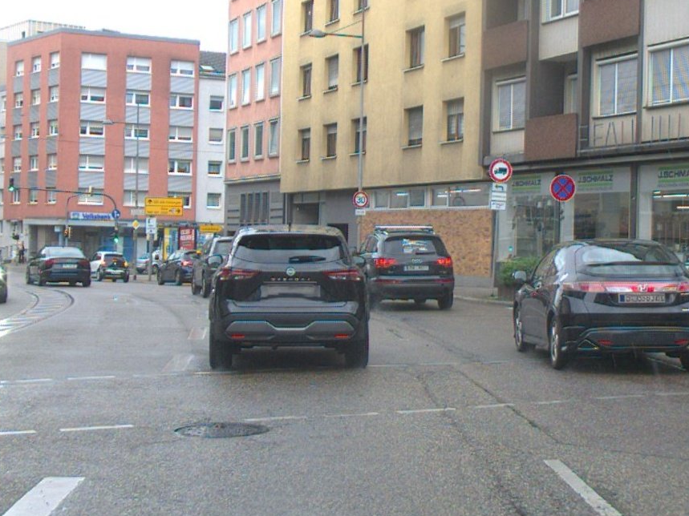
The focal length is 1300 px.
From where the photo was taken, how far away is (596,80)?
36.0m

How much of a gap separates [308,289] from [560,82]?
2671 centimetres

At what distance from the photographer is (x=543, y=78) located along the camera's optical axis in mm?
38933

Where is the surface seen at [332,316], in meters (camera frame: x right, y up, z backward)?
(-0.12, -0.60, -13.85)

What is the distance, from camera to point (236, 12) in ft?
228

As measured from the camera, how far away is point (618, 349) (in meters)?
13.9

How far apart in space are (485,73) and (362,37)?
1131cm

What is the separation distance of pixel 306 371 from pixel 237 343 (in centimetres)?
87

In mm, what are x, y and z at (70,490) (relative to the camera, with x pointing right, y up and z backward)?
(-1614, -1304, -7680)

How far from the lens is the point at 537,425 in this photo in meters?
10.4

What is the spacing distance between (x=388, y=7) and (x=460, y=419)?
131ft

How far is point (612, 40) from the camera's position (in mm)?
34733

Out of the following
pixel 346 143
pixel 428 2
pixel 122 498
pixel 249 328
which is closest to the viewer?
pixel 122 498

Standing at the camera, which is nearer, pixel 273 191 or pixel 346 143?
pixel 346 143

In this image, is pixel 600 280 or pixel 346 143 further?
pixel 346 143

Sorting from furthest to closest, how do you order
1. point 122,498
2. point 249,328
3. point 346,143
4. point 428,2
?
point 346,143 > point 428,2 > point 249,328 > point 122,498

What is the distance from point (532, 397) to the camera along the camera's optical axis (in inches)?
475

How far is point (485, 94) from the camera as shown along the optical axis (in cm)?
4160

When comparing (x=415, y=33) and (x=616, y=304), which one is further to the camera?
(x=415, y=33)

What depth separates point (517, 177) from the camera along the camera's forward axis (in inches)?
1602

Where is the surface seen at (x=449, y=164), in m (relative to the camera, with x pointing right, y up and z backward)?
(3.60, 3.05, -44.33)

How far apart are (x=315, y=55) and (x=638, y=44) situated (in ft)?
81.4

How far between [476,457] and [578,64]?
102 feet
